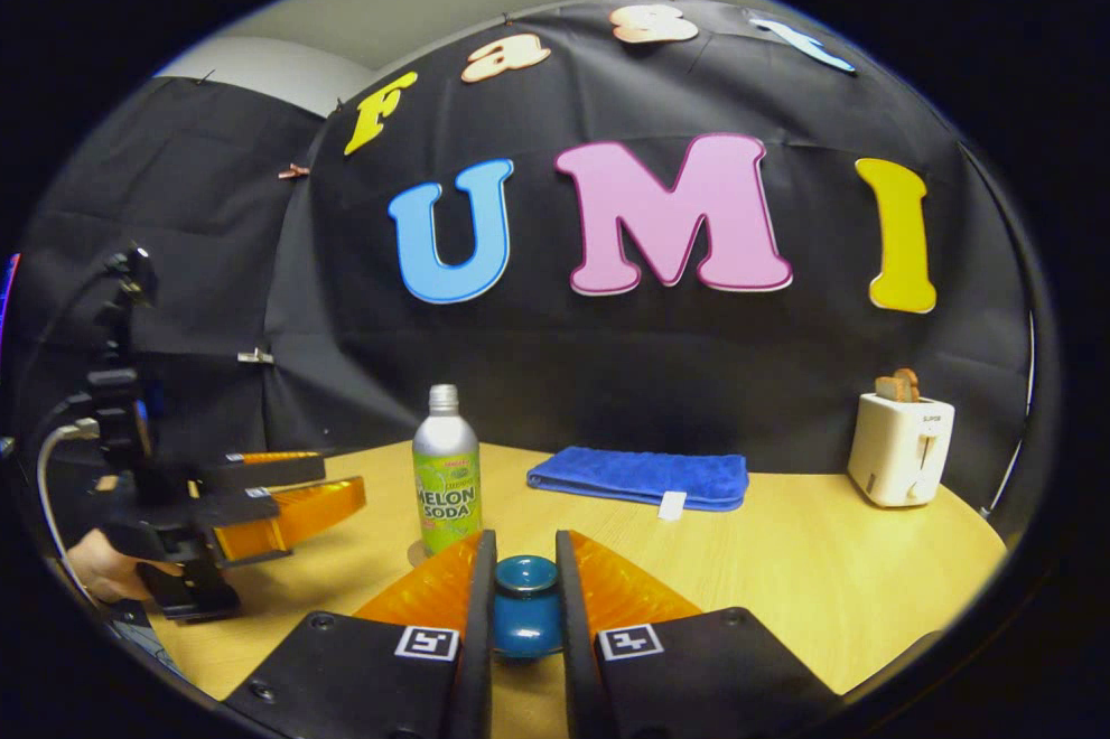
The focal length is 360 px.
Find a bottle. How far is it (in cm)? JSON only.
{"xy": [445, 441], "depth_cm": 30.4}
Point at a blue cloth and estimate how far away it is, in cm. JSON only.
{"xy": [618, 475], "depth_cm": 55.2}
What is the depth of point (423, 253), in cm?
78.1
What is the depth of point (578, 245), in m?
0.61
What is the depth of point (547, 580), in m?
0.11
